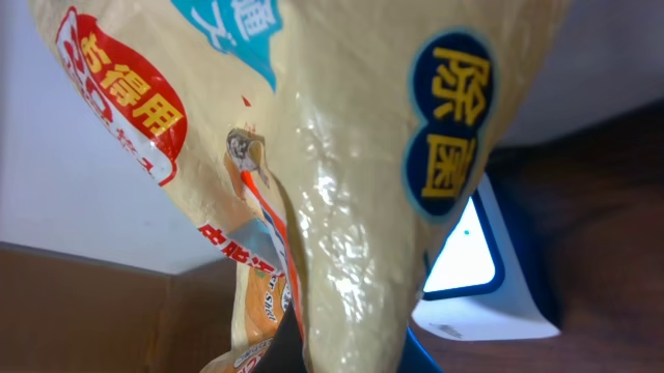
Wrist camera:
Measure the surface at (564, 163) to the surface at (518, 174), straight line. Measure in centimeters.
~3.5 centimeters
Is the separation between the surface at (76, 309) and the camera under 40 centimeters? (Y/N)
N.
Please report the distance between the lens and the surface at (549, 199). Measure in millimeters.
The camera is 265 millimeters from the surface at (549, 199).
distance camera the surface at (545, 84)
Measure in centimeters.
22.3 centimeters or so.
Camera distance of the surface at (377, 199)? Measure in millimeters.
Somewhere near 61 millimeters.
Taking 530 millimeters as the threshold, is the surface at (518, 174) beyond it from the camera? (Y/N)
N.
